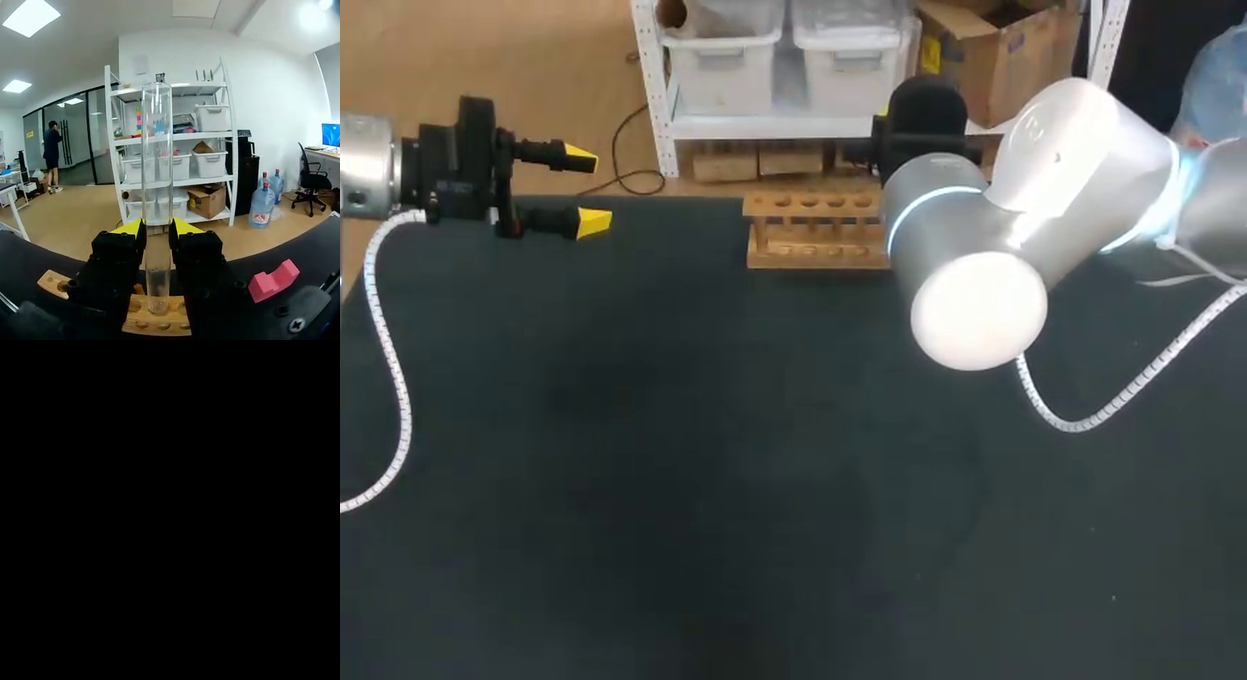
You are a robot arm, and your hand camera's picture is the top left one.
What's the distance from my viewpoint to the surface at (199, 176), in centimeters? Roughly 135.2 centimeters.
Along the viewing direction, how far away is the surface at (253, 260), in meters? That's 0.229 meters.
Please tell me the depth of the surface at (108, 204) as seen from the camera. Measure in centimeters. Approximately 225.0 centimeters.
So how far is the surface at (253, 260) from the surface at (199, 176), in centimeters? That's roughly 113.5 centimeters.
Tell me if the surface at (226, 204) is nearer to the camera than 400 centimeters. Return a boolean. true
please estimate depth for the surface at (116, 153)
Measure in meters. That's 1.318 meters.
